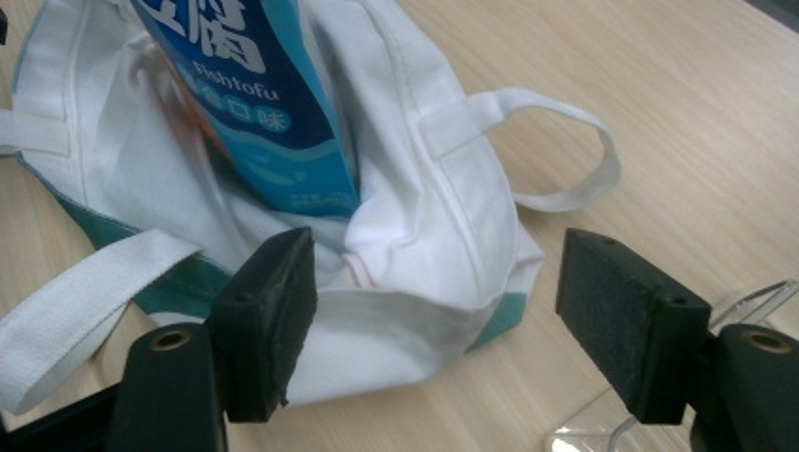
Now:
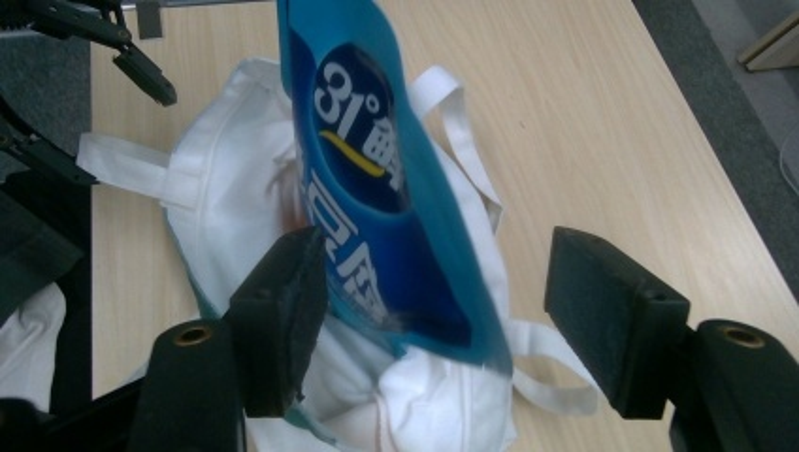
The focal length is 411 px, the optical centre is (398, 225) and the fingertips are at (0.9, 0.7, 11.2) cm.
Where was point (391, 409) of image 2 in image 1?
[367, 261]
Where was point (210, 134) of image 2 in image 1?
[60, 67]
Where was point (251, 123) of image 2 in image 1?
[102, 37]
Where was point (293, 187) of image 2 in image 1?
[170, 81]
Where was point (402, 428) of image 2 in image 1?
[387, 273]
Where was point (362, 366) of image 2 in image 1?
[325, 245]
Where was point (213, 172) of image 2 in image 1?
[82, 112]
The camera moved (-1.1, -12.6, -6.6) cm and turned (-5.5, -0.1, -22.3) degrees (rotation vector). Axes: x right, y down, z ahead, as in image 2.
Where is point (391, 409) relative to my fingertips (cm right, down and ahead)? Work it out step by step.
Match in image 1: (367, 261)
Lens distortion: small
Without the rotation = (367, 261) rotated by (5.5, 0.1, 22.3) degrees = (364, 208)
Parallax in y = 208 - 409 = -201 px
Pixels from centre = 208 - 225 = -17 px
Depth = (focal length * move down - pixels from centre * move ahead) / parallax = (411 * (-12.6) - (-17) * (-6.6)) / (-201) = (-5178.6 - 112.2) / (-201) = -5290.8 / (-201) = 26.3 cm
Right of the camera = (x - centre x) * depth / focal length = (391 - 398) * 26.3 / 411 = -0.4 cm
Down from the camera = (y - centre y) * depth / focal length = (409 - 225) * 26.3 / 411 = 11.8 cm
Offset = (right, down, depth) - fingertips = (-0.4, 11.8, 26.3) - (0.9, 0.7, 11.2) = (-1.3, 11.1, 15.1) cm
Is that point where the fingertips would close? no
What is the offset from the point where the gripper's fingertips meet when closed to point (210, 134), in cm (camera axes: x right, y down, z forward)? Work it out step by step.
Match in image 1: (60, 67)
Lens distortion: small
Without the rotation = (60, 67) rotated by (5.5, 0.1, 22.3) degrees = (139, -105)
Parallax in y = -105 - 134 = -239 px
Pixels from centre = -105 - 225 = -330 px
Depth = (focal length * move down - pixels from centre * move ahead) / parallax = (411 * (-12.6) - (-330) * (-6.6)) / (-239) = (-5178.6 - 2178) / (-239) = -7356.6 / (-239) = 30.8 cm
Right of the camera = (x - centre x) * depth / focal length = (210 - 398) * 30.8 / 411 = -14.1 cm
Down from the camera = (y - centre y) * depth / focal length = (134 - 225) * 30.8 / 411 = -6.8 cm
Offset = (right, down, depth) - fingertips = (-14.1, -6.8, 30.8) - (0.9, 0.7, 11.2) = (-15.0, -7.5, 19.6) cm
Is that point where the fingertips would close? no
